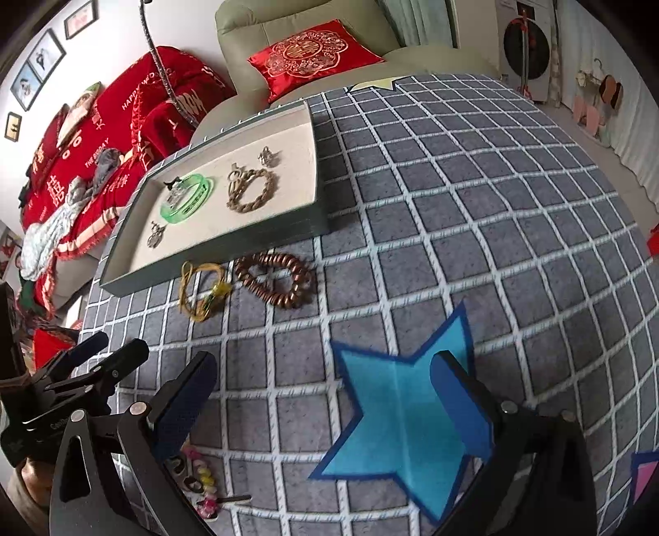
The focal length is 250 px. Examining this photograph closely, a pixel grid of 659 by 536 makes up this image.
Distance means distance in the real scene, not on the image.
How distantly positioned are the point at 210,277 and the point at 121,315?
0.505 ft

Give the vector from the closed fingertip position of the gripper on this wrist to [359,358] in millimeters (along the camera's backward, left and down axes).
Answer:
(-15, -21, 9)

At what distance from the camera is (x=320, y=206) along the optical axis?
171 mm

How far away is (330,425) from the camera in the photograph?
0.427 ft

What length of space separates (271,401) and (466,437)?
0.116m

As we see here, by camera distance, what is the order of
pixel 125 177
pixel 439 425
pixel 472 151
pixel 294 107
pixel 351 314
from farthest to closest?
pixel 125 177 > pixel 294 107 > pixel 472 151 > pixel 351 314 > pixel 439 425

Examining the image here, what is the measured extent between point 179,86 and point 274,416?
1431mm

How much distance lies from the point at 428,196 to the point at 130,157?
1533 millimetres

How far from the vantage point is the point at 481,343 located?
0.125 meters

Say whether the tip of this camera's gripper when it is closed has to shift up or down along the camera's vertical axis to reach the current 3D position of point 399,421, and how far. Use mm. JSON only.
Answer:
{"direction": "down", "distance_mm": 41}

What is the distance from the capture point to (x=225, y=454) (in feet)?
0.442

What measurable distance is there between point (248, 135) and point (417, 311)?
31.2cm

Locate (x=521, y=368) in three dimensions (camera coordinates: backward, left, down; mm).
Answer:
(-109, -117, 51)

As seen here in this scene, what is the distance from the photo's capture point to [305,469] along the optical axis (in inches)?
4.72

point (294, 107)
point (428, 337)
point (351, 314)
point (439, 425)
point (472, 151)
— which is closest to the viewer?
point (439, 425)

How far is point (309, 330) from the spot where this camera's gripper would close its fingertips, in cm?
3.3

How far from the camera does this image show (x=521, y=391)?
4.04 inches

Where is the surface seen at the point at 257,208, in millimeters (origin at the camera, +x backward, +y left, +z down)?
(-229, 62, -70)

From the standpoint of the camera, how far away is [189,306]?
0.665 ft

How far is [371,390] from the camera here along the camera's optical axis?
0.133 metres

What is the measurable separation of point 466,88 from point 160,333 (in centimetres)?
52.0

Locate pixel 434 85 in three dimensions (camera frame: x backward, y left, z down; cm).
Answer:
(-28.0, -17.6, -30.9)

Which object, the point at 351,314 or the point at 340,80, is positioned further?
the point at 340,80

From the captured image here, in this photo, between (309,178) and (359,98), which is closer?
(309,178)

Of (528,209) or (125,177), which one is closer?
(528,209)

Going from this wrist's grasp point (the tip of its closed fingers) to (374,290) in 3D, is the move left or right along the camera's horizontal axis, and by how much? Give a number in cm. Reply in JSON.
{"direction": "right", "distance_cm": 3.2}

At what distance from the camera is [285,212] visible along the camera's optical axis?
168 mm
